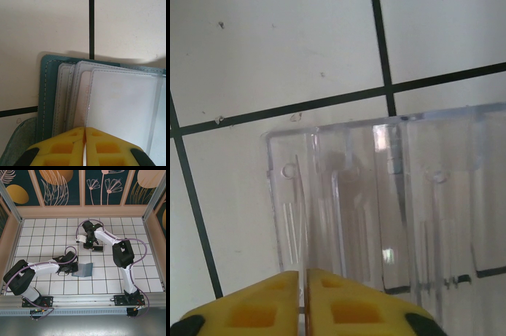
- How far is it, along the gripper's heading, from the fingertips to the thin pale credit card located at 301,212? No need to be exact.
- 5 cm.
